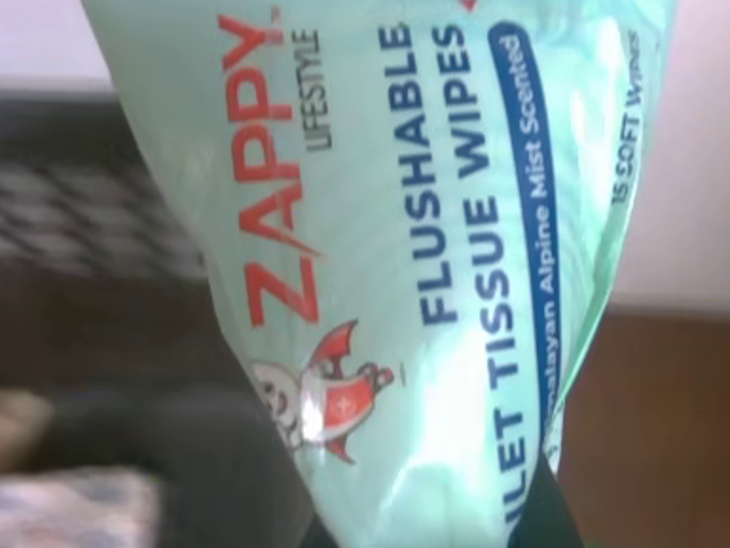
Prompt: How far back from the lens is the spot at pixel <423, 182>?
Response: Close to 7.1 centimetres.

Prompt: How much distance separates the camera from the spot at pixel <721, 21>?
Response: It's roughly 35.0 centimetres from the lens.

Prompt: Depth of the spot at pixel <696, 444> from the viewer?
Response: Estimated at 50.1 centimetres.

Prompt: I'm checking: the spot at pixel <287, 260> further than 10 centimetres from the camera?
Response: No

